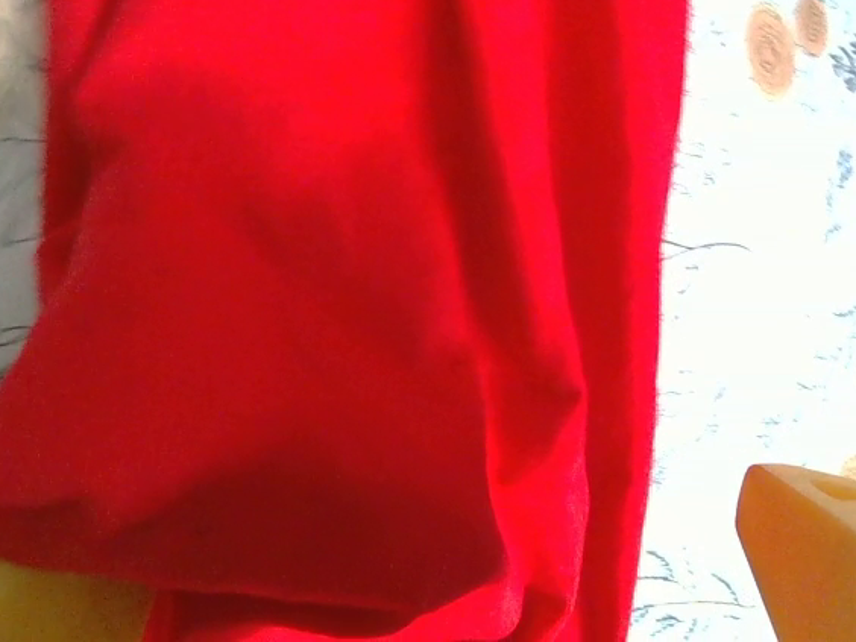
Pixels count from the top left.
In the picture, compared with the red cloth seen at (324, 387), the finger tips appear lower.
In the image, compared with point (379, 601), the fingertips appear higher.
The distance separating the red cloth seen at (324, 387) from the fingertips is 1.2 in.
